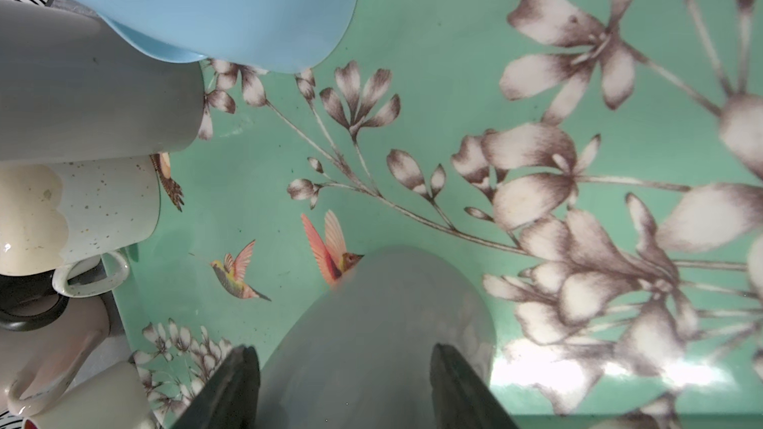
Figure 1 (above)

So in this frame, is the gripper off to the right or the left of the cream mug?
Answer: Right
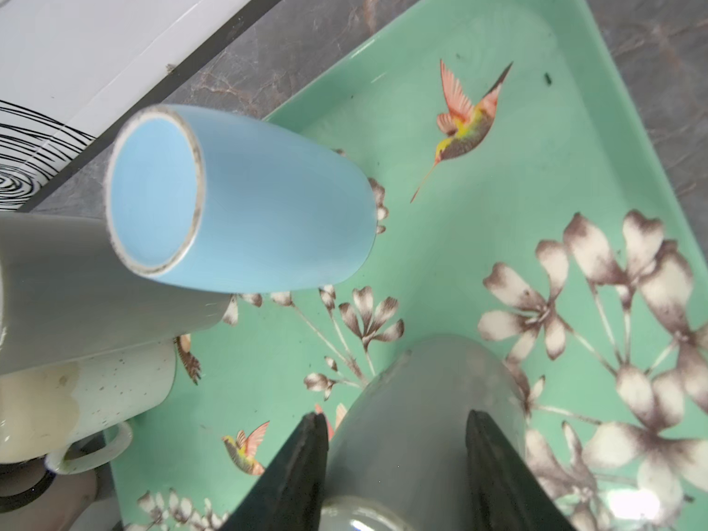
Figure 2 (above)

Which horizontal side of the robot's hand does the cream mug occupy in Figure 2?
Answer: Left
